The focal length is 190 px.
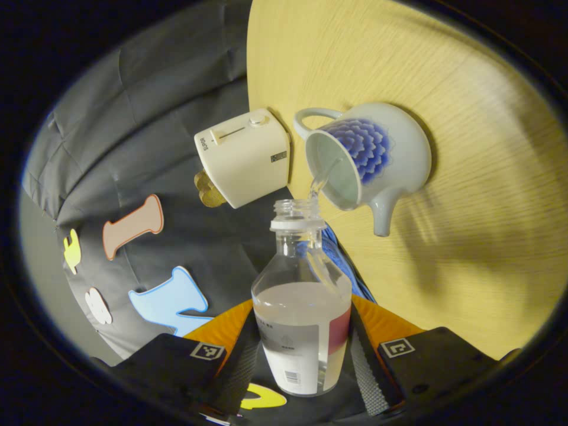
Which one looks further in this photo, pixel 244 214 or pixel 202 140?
pixel 244 214

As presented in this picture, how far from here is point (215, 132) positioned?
30.2 centimetres

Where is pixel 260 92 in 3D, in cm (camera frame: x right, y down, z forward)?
(-5.9, -30.3, 33.8)

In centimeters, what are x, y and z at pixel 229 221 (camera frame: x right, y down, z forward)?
(-15.4, 2.7, 52.0)

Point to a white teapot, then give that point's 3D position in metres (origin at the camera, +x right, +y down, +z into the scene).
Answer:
(386, 153), at (0.060, -0.041, 0.095)

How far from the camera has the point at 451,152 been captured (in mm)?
90

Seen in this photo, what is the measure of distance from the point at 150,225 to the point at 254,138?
465 millimetres

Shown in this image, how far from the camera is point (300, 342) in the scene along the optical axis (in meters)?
0.085

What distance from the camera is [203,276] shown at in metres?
0.475

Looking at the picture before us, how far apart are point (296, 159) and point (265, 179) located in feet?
0.286

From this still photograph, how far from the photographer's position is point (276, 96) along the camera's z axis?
288 mm

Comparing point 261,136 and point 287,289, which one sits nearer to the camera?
point 287,289

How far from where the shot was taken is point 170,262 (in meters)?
0.473

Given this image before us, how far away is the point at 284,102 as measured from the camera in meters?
0.275

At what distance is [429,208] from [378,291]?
0.872 ft

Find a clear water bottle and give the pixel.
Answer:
[302, 319]

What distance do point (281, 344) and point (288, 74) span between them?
1.122 ft

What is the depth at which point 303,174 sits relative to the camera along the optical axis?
0.396m

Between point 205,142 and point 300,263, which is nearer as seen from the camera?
point 300,263
